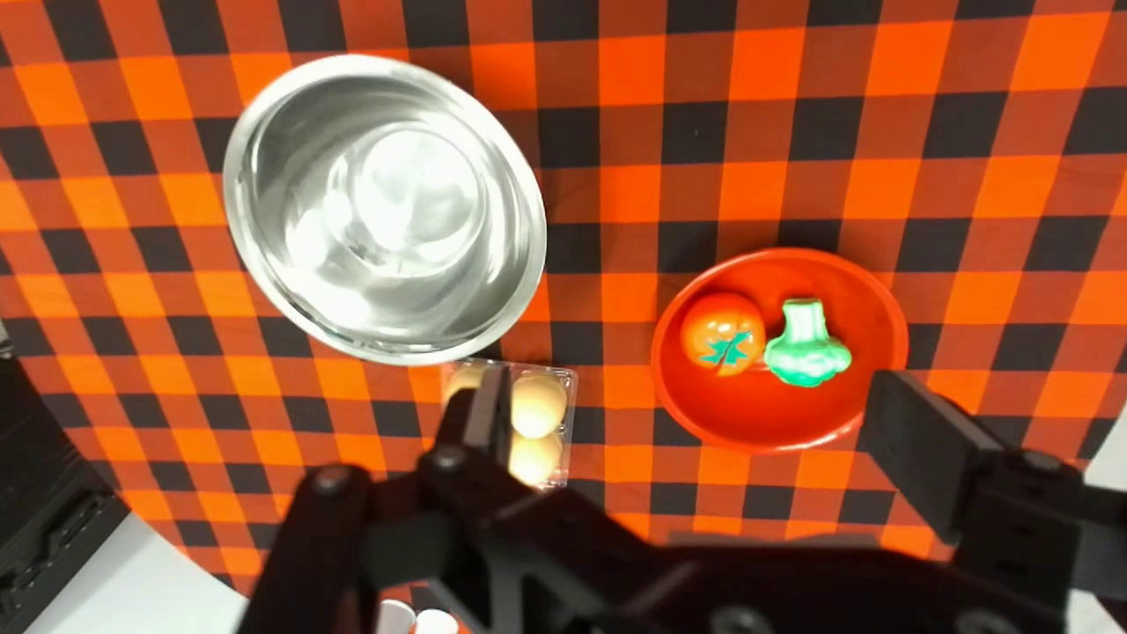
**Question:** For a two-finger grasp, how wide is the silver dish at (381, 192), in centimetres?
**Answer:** 19.9 cm

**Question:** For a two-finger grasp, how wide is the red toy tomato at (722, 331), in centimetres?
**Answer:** 5.5 cm

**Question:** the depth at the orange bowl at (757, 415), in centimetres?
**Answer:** 49.5 cm

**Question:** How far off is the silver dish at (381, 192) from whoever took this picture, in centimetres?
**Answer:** 45.2 cm

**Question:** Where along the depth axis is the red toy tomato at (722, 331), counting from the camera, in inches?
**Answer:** 17.3 in

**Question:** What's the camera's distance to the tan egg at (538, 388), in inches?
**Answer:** 18.8 in

